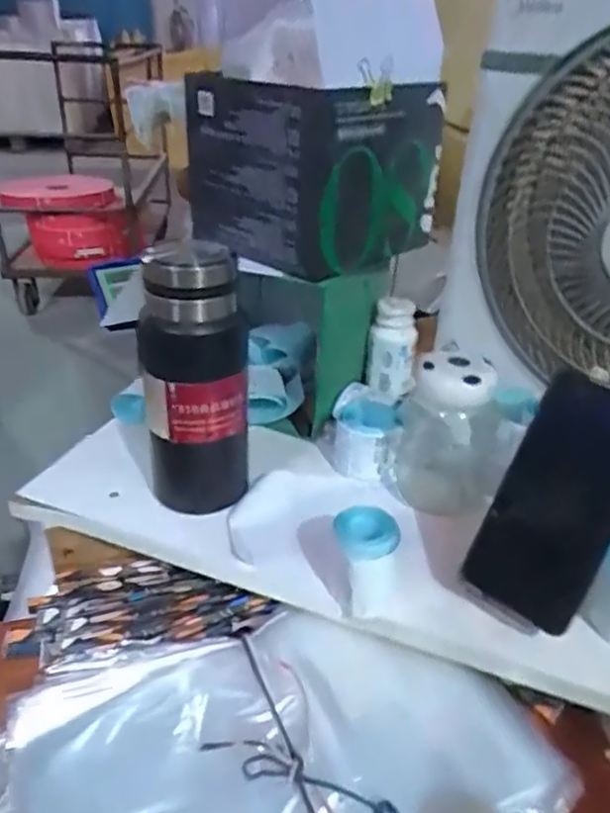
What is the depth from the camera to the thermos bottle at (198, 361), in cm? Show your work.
Opposite edges: (193, 239), (196, 515)
True size across the line of sight ≈ 21.9 cm
Size in the image = sqrt((196 - 193)^2 + (515 - 239)^2) = 276 px
Focal length ≈ 650 px
Distance = focal length * true size / size in the image = 650 * 21.9 / 276 = 51.6 cm
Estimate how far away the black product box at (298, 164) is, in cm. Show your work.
Opposite edges: (188, 170), (438, 170)
True size across the line of sight ≈ 23.9 cm
Size in the image = 438 - 188 = 250 px
Distance = focal length * true size / size in the image = 650 * 23.9 / 250 = 62.1 cm
